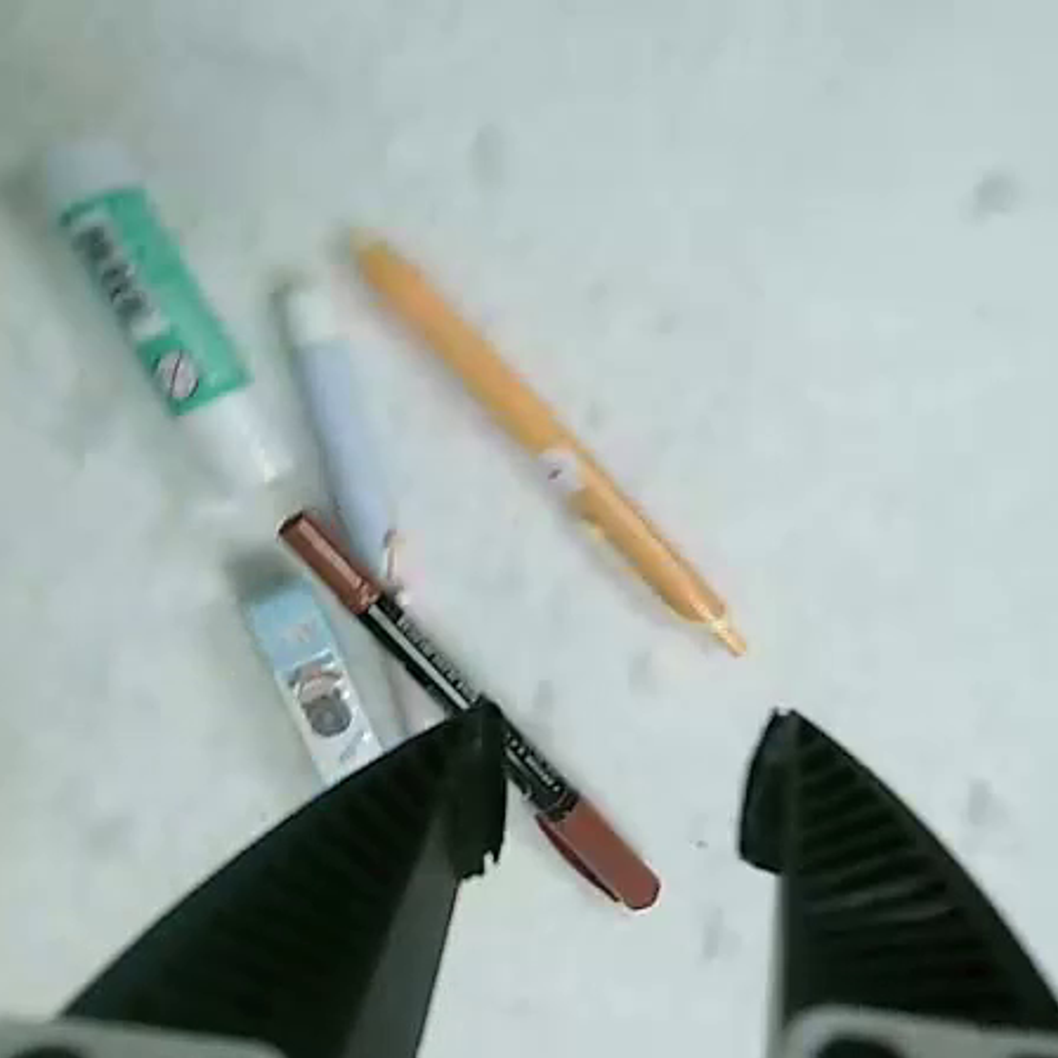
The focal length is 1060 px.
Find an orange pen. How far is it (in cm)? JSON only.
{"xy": [544, 442], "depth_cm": 28.0}
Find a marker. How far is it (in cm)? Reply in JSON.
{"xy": [428, 662], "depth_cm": 27.5}
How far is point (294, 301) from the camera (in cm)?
25.8
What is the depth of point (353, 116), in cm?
26.0
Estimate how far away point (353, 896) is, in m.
0.10
